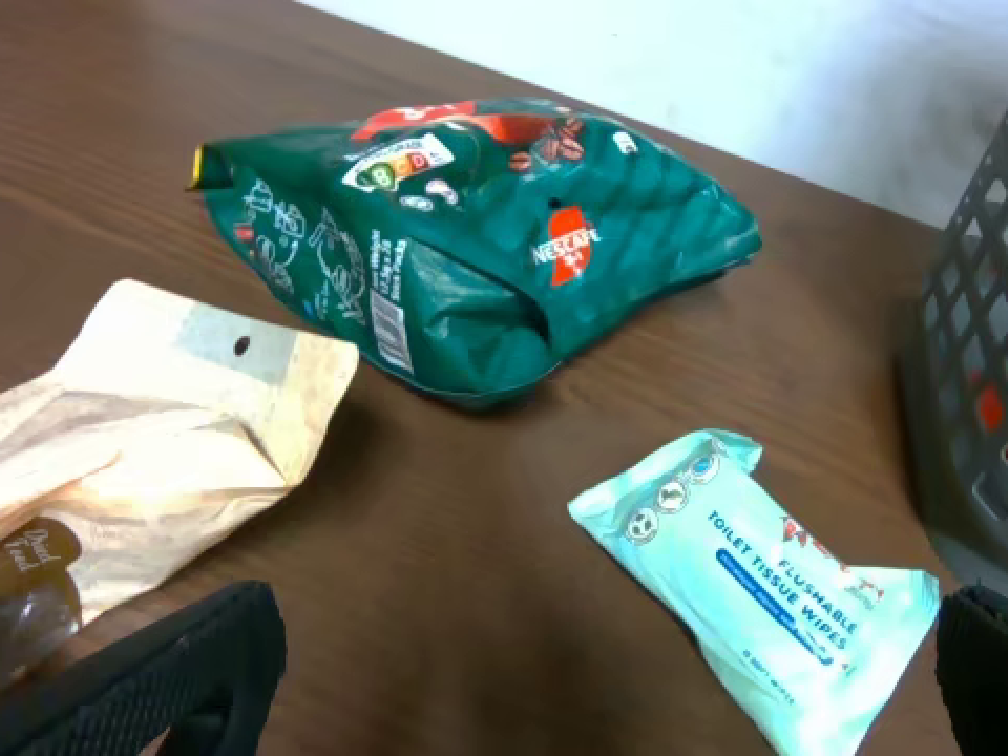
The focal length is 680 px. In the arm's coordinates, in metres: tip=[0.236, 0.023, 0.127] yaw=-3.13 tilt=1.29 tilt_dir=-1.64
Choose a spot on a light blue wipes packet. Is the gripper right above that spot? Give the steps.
Light blue wipes packet: pixel (809, 626)
Going straight down, the gripper lands: below the picture
Gap right in the picture ≈ 0.094 m
Gap up in the picture ≈ 0.061 m
Picture right, in the arm's axes = (cos(yaw), sin(yaw)) = (cos(-3.13), sin(-3.13)) = (-1.000, -0.012)
Picture up, in the arm's axes = (-sin(yaw), cos(yaw)) = (0.012, -1.000)
Move = gap right × picture right + gap up × picture up = 0.094 × (-1.000, -0.012) + 0.061 × (0.012, -1.000) = (-0.093, -0.062) m
New position = tip + move = (0.236, 0.023) + (-0.093, -0.062) = (0.143, -0.039) m
Length of the move = √((-0.093)² + (-0.062)²) = 0.112 m
Lined up (within 0.02 m)? 0.112 ≥ 0.02, so no
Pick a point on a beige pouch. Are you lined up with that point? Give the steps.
Beige pouch: pixel (114, 463)
Going straight down, the gripper lands: below the picture
Gap right in the picture ≈ -0.120 m
Gap up in the picture ≈ 0.078 m
Picture right, in the arm's axes = (cos(yaw), sin(yaw)) = (cos(-3.13), sin(-3.13)) = (-1.000, -0.012)
Picture up, in the arm's axes = (-sin(yaw), cos(yaw)) = (0.012, -1.000)
Move = gap right × picture right + gap up × picture up = -0.120 × (-1.000, -0.012) + 0.078 × (0.012, -1.000) = (0.121, -0.077) m
New position = tip + move = (0.236, 0.023) + (0.121, -0.077) = (0.357, -0.054) m
Length of the move = √(0.121² + (-0.077)²) = 0.143 m
Lined up (within 0.02 m)? 0.143 ≥ 0.02, so no
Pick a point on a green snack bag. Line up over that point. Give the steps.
Green snack bag: pixel (465, 229)
Going straight down, the gripper lands: below the picture
Gap right in the picture ≈ -0.042 m
Gap up in the picture ≈ 0.197 m
Picture right, in the arm's axes = (cos(yaw), sin(yaw)) = (cos(-3.13), sin(-3.13)) = (-1.000, -0.012)
Picture up, in the arm's axes = (-sin(yaw), cos(yaw)) = (0.012, -1.000)
Move = gap right × picture right + gap up × picture up = -0.042 × (-1.000, -0.012) + 0.197 × (0.012, -1.000) = (0.044, -0.196) m
New position = tip + move = (0.236, 0.023) + (0.044, -0.196) = (0.280, -0.173) m
Length of the move = √(0.044² + (-0.196)²) = 0.201 m
Lined up before the move (within 0.02 m)? 0.201 ≥ 0.02, so no
